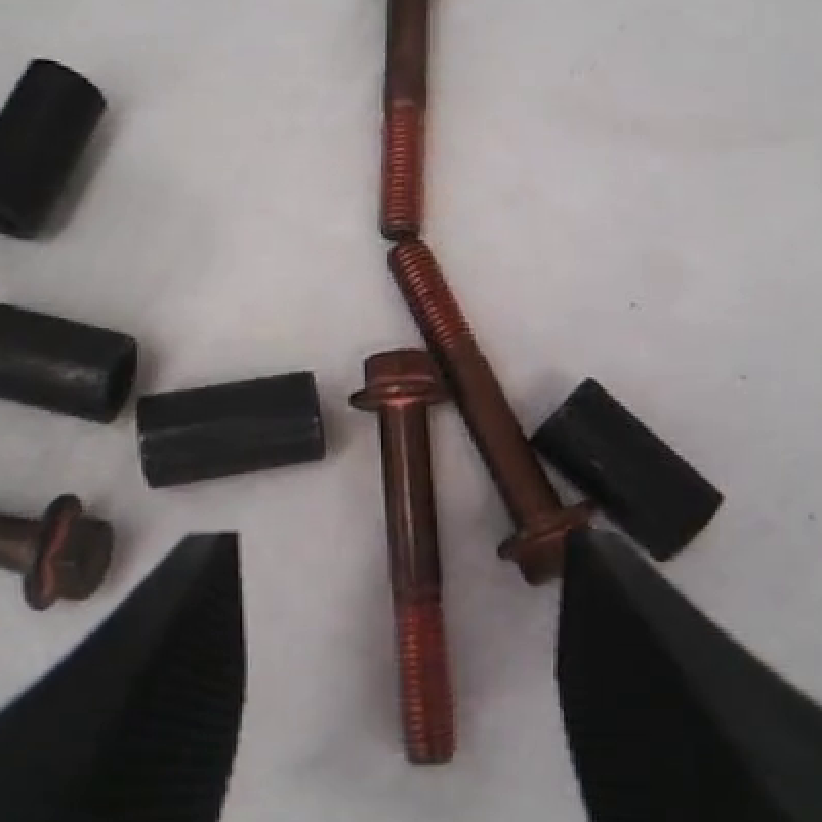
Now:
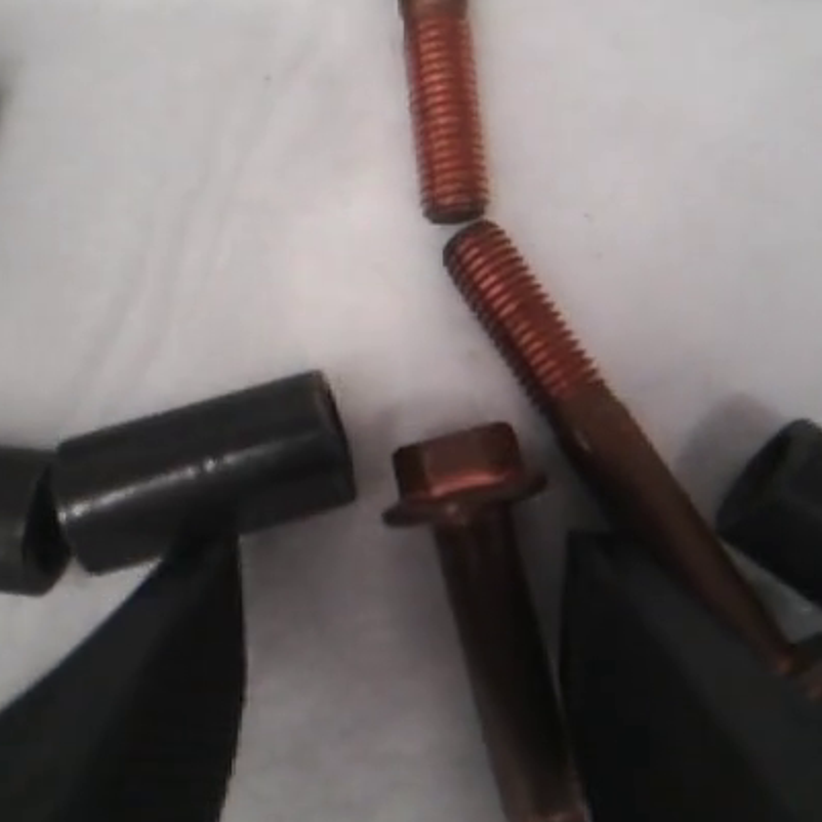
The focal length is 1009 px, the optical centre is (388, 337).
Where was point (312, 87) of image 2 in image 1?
[320, 145]
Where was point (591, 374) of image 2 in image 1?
[469, 336]
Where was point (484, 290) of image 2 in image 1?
[410, 279]
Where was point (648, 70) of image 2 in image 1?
[529, 168]
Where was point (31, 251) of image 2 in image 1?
[124, 216]
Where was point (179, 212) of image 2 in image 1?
[223, 207]
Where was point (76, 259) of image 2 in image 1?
[153, 226]
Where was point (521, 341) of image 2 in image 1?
[428, 312]
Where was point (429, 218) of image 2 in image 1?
[382, 233]
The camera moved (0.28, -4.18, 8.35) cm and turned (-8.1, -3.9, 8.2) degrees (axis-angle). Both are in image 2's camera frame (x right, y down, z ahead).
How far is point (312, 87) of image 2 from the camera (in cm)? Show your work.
In image 1: (320, 145)
Lens distortion: small
With the camera's turn undone = (320, 145) rotated by (8.1, 3.9, -8.2) degrees = (349, 1)
Shift in y = 1 - 87 = -86 px
Pixels from centre = 1 - 337 = -336 px
Depth = (focal length * move down - pixels from centre * move ahead) / shift = (1009 * (-4.18) - (-336) * 8.35) / (-86) = (-4217.62 - (-2805.6)) / (-86) = -1412.02 / (-86) = 16.4 cm
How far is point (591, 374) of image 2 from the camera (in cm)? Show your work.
In image 1: (469, 336)
Lens distortion: small
With the camera's turn undone = (469, 336) rotated by (8.1, 3.9, -8.2) degrees = (528, 175)
Shift in y = 175 - 374 = -199 px
Pixels from centre = 175 - 337 = -162 px
Depth = (focal length * move down - pixels from centre * move ahead) / shift = (1009 * (-4.18) - (-162) * 8.35) / (-199) = (-4217.62 - (-1352.7)) / (-199) = -2864.92 / (-199) = 14.4 cm
